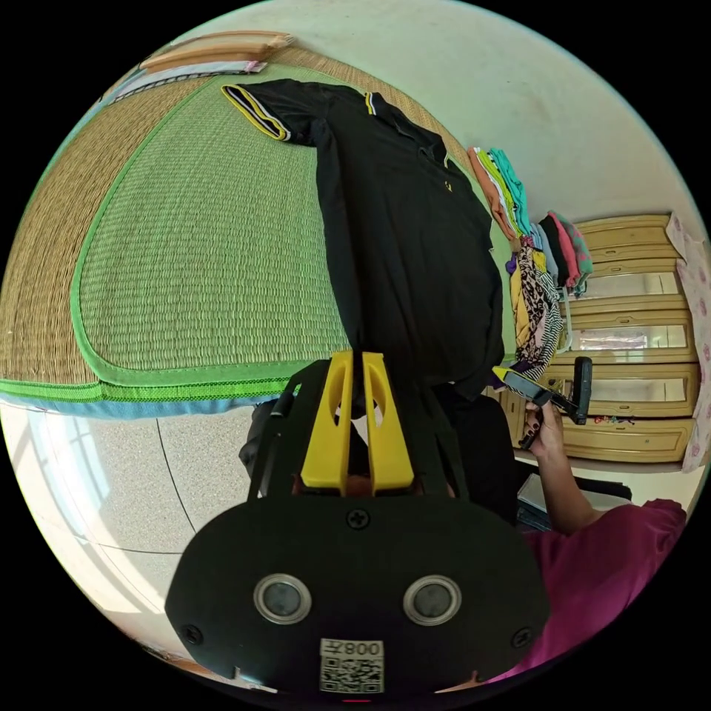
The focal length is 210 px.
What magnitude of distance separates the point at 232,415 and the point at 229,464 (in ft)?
0.595

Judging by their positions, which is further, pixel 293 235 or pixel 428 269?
pixel 428 269

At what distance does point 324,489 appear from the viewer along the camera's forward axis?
0.061 metres

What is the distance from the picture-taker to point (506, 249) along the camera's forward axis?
25.53 inches

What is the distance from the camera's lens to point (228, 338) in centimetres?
15.5

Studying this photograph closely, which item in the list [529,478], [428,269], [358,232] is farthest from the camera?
[529,478]

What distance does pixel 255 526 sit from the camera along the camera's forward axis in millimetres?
42

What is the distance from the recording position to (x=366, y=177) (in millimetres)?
240

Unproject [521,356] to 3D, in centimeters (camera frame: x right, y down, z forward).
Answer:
(56.5, -2.0, 58.7)

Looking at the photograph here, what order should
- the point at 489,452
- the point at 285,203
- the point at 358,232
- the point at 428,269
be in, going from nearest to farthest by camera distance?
the point at 285,203
the point at 358,232
the point at 428,269
the point at 489,452

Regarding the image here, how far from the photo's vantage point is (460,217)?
397 millimetres

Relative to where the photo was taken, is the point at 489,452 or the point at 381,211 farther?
the point at 489,452

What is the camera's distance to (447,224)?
0.359 metres

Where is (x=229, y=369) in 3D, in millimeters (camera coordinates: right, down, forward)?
(-108, 6, 154)

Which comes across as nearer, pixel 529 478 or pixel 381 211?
pixel 381 211

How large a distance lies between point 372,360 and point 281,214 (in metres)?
0.195

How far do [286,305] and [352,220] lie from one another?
5.88 inches

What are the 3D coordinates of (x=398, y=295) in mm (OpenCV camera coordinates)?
(54, -89, 268)

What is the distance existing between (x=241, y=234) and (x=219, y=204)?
0.153ft

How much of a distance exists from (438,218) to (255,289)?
378 mm

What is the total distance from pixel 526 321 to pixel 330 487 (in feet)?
2.735

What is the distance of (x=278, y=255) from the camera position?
18.2 cm

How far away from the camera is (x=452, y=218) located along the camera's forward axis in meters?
0.372
